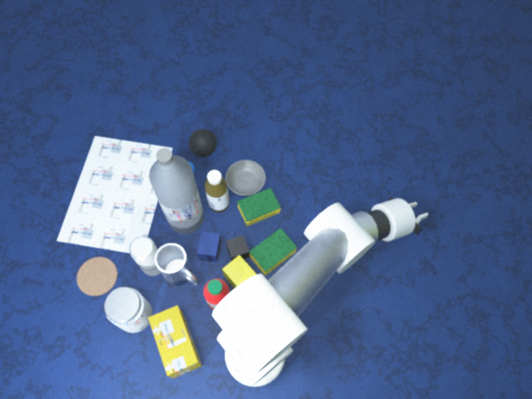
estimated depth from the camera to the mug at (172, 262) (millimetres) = 1130
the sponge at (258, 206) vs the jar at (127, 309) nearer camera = jar
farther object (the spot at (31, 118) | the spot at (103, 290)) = spot at (31, 118)
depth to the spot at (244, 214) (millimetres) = 1153
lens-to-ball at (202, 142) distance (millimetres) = 1192
